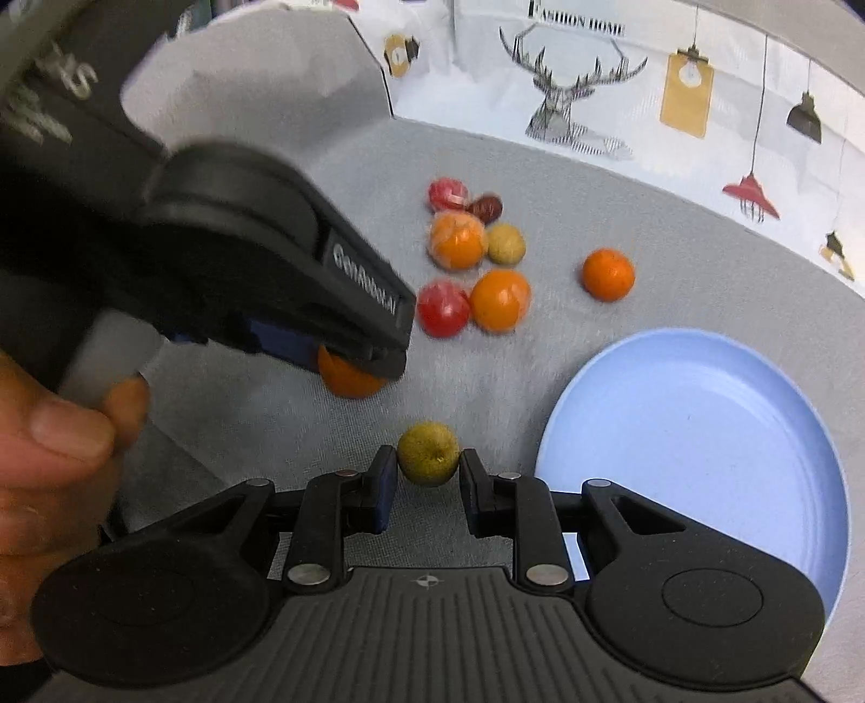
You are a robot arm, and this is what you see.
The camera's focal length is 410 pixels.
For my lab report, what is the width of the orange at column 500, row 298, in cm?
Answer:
3.3 cm.
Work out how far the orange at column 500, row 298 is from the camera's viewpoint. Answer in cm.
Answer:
21.5 cm.
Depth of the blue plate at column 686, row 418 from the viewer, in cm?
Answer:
19.0 cm.
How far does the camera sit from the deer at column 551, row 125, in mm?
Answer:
394 mm.
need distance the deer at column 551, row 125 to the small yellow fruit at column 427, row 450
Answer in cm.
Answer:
42.0 cm.
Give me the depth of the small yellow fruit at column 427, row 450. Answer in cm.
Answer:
14.0 cm.
